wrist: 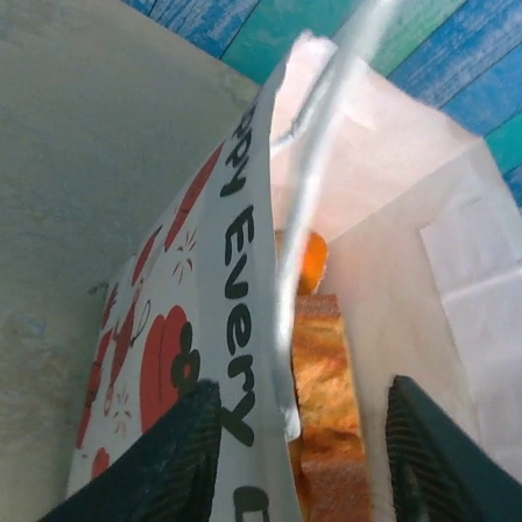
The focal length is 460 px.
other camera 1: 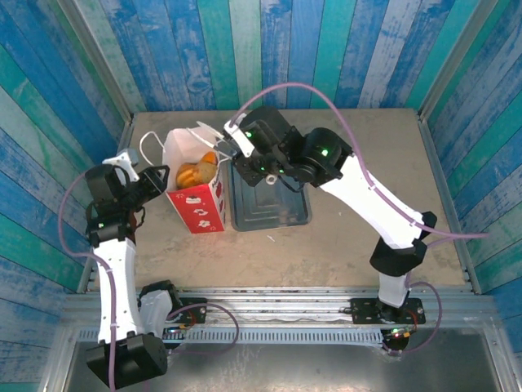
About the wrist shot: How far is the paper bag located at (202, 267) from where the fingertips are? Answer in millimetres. The gap from the gripper tips to the paper bag located at (202, 267) is around 69 millimeters.
